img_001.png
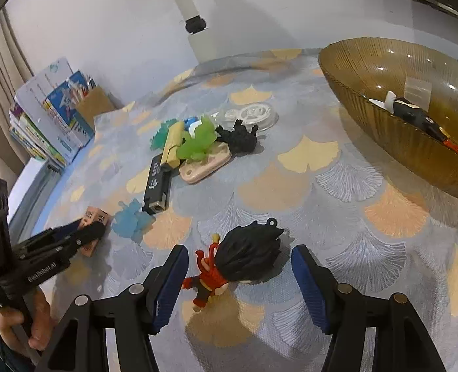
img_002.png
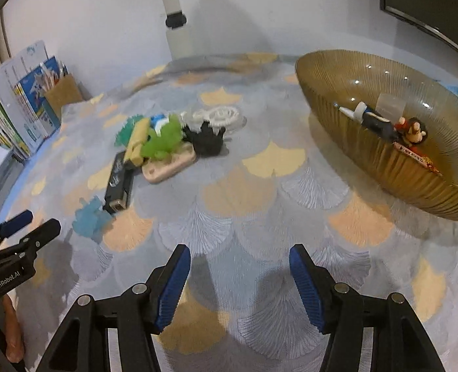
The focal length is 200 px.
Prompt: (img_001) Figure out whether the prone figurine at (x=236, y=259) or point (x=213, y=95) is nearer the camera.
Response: The nearer one is the prone figurine at (x=236, y=259).

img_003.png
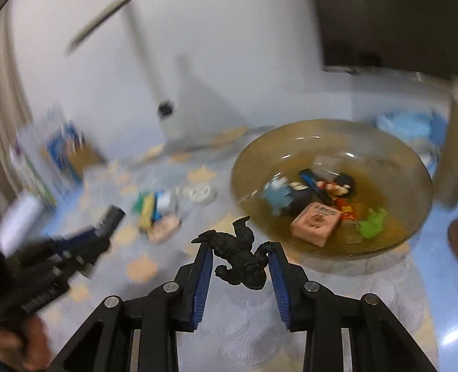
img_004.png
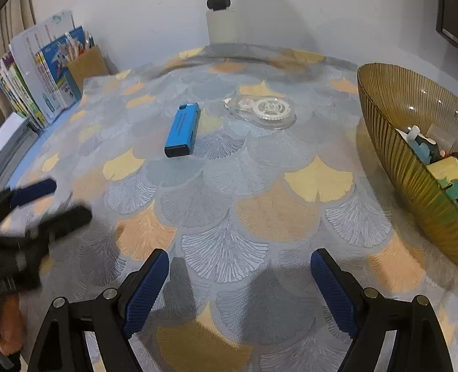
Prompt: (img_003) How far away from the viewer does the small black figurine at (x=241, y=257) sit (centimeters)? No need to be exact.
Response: I'd say 12 cm.

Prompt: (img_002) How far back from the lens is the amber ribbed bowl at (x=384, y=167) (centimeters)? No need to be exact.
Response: 9 cm.

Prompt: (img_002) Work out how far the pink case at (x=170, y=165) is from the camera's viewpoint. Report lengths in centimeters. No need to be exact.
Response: It's about 18 cm away.

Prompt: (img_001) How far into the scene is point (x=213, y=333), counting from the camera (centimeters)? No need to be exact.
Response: The camera is 10 cm from point (x=213, y=333).

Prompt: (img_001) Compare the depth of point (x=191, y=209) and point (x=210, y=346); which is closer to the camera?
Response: Point (x=210, y=346), by the look of it.

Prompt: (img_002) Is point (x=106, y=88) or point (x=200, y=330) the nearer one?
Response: Point (x=200, y=330), it seems.

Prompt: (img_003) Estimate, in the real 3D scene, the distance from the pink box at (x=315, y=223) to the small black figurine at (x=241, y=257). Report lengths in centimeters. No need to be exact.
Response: Somewhere around 13 cm.

